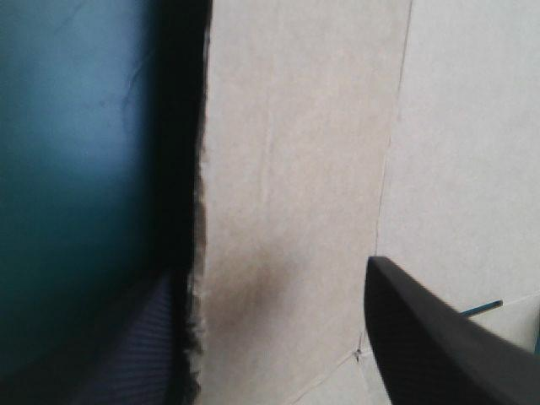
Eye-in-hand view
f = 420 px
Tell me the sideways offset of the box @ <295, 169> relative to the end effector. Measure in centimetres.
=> right 0.8
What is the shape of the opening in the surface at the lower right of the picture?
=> A narrow, elongated slit
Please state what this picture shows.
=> The picture shows a close view of a plain brown cardboard surface with creases and a rough edge, next to a dark blue-green area, with two blurred dark gripper fingers in the foreground.
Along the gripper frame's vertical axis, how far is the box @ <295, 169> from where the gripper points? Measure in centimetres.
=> up 2.9
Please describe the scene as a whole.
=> Creased, light brown cardboard fills the middle and right of the view, and its frayed left edge borders a dark blue-green surface. Two dark, out-of-focus gripper fingers reach in from the bottom of the frame. A narrow slit in the cardboard is visible towards the lower right.
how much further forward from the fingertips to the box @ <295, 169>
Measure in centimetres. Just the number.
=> 2.5
